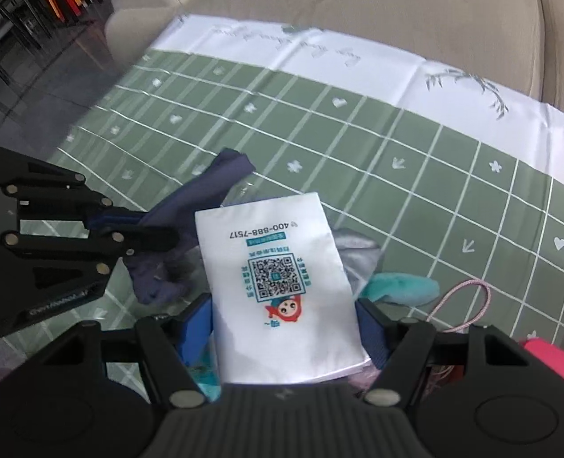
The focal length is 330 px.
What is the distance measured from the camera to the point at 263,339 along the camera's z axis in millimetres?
125

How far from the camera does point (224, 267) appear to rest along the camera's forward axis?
142 mm

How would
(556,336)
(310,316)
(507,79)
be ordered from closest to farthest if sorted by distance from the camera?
(310,316) → (556,336) → (507,79)

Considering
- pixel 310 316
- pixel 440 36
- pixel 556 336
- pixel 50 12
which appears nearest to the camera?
pixel 310 316

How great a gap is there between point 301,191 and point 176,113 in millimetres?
215

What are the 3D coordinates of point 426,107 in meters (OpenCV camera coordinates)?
(0.160, -0.135, 0.329)

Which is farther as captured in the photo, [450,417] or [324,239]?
[324,239]

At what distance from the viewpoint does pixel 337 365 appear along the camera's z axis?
12.0cm

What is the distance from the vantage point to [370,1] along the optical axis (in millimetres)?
431

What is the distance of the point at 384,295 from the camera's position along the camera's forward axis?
0.239 m

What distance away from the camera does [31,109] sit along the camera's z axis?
1444 mm

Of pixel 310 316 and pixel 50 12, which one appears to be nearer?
pixel 310 316

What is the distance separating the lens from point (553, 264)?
0.233 meters

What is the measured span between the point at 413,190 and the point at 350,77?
0.170 meters

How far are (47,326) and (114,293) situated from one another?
0.387 ft

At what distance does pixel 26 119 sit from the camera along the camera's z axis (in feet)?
4.636

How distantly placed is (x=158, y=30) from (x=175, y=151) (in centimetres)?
46.9

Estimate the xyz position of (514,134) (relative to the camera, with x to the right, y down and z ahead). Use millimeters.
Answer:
(258, -104, 293)

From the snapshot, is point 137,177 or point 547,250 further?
point 137,177

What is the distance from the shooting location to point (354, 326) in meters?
0.127

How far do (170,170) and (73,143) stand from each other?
0.735 feet

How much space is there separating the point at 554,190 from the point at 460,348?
1.001 feet

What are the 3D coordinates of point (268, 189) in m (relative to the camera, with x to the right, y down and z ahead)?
(-0.013, -0.039, 0.327)
